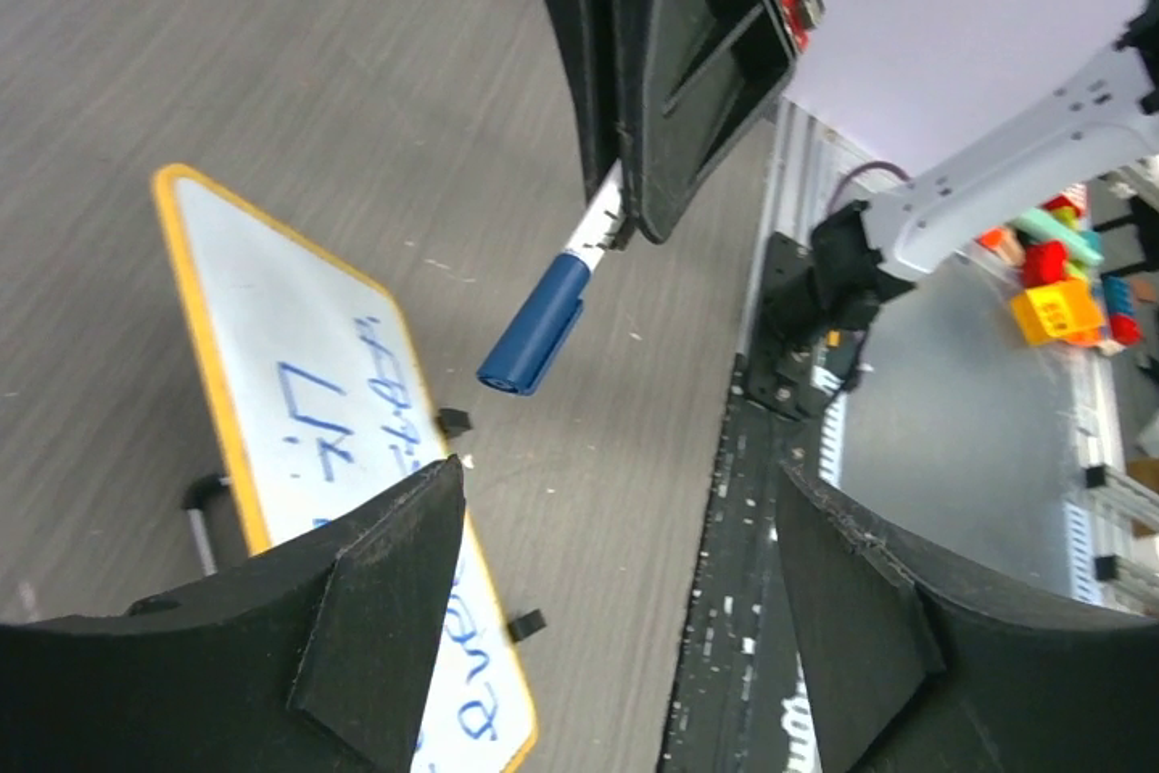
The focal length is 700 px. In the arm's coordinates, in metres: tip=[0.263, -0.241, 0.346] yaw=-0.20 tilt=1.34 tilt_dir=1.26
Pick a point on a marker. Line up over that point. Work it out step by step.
Marker: at (515, 366)
Where the gripper would land: (377, 630)
Offset right in the image ≈ -0.019 m (measured parallel to the ground, though from here the point appears right of the landing spot)
Offset up in the image ≈ 0.029 m
Image right, in the arm's axes = (cos(yaw), sin(yaw)) = (cos(-0.20), sin(-0.20)) = (0.980, -0.199)
Image up, in the arm's axes = (-sin(yaw), cos(yaw)) = (0.199, 0.980)
Move = offset right × image right + offset up × image up = -0.019 × (0.980, -0.199) + 0.029 × (0.199, 0.980) = (-0.013, 0.032) m
New position = tip + move = (0.263, -0.241) + (-0.013, 0.032) = (0.250, -0.209) m
Length of the move = √((-0.013)² + 0.032²) = 0.035 m
Lined up before the move (within 0.02 m)? 0.035 ≥ 0.02, so no
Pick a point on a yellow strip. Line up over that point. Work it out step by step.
Yellow strip: at (174, 173)
Where the gripper would land: (377, 630)
Offset right in the image ≈ -0.129 m
Offset up in the image ≈ 0.149 m
Image right, in the arm's axes = (cos(yaw), sin(yaw)) = (cos(-0.20), sin(-0.20)) = (0.980, -0.199)
Image up, in the arm's axes = (-sin(yaw), cos(yaw)) = (0.199, 0.980)
Move = offset right × image right + offset up × image up = -0.129 × (0.980, -0.199) + 0.149 × (0.199, 0.980) = (-0.097, 0.172) m
New position = tip + move = (0.263, -0.241) + (-0.097, 0.172) = (0.166, -0.069) m
Length of the move = √((-0.097)² + 0.172²) = 0.197 m
Lined up before the move (within 0.02 m)? 0.197 ≥ 0.02, so no
